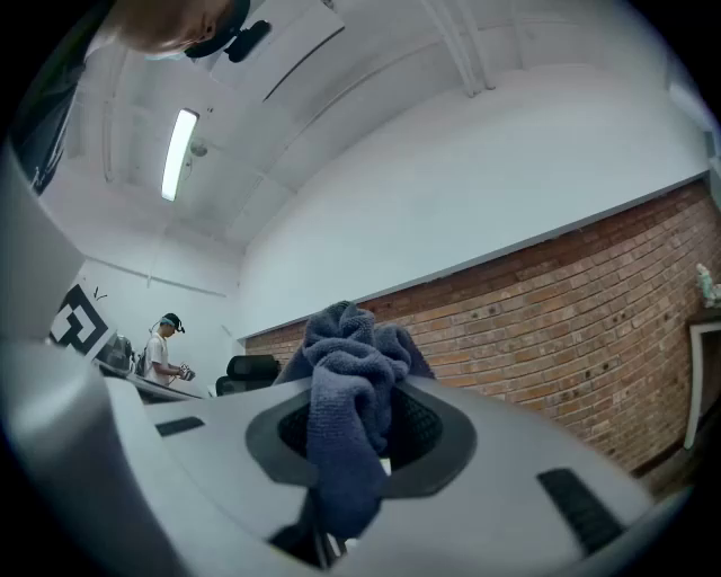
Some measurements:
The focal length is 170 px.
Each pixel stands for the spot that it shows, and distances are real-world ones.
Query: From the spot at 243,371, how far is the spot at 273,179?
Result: About 2.17 metres, straight-line.
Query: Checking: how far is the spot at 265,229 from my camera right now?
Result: The depth is 2.43 metres.
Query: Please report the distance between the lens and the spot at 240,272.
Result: It's 2.78 metres away.
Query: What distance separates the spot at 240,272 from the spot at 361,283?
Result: Looks like 2.91 metres.
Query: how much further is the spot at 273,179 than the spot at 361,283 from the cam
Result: Looks like 0.80 metres.
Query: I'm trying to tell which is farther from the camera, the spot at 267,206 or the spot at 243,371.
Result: That would be the spot at 267,206.
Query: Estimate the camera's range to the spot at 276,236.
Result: The camera is 2.02 metres from the spot at 276,236.
